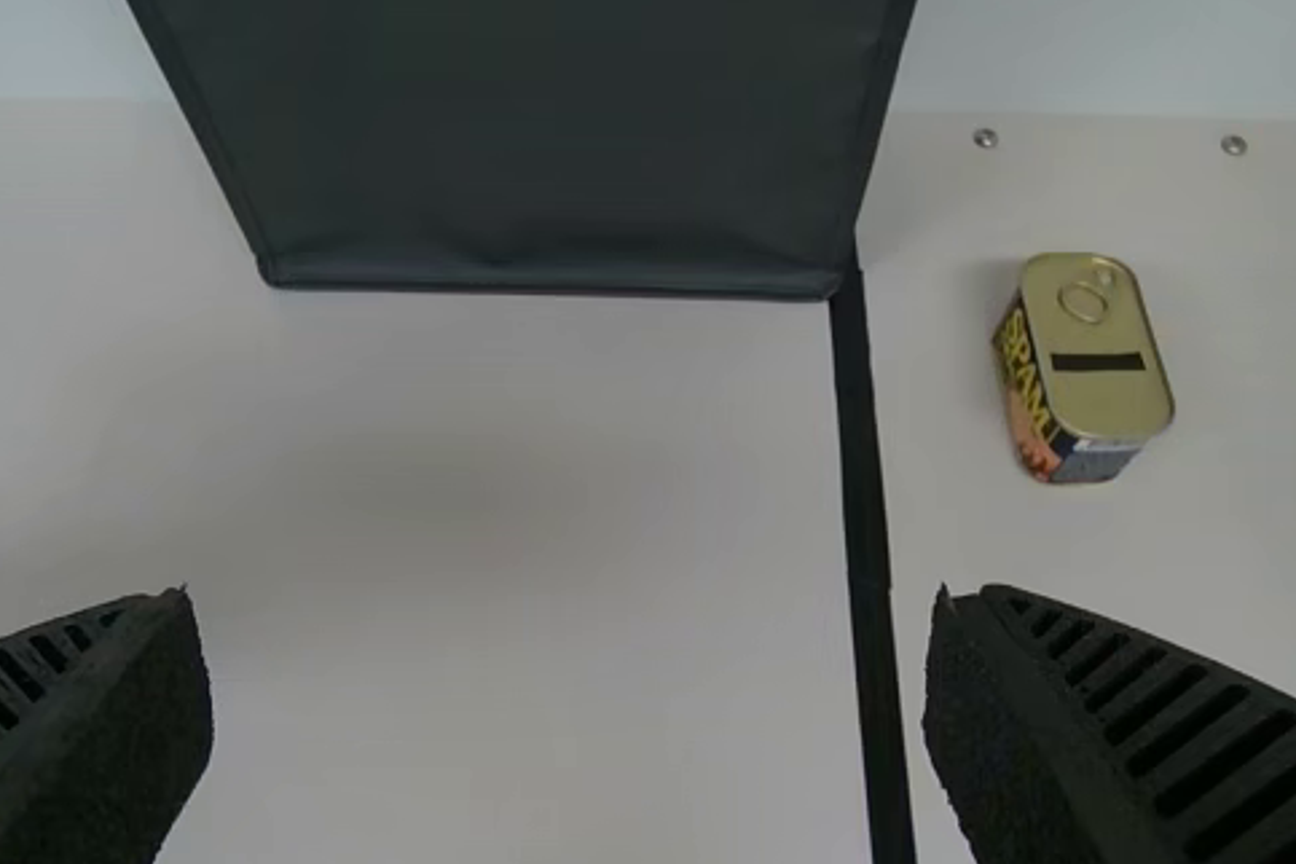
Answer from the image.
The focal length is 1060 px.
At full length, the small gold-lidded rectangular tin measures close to 0.107 m.
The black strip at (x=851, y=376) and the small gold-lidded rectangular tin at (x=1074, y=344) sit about 0.102 m from each other.
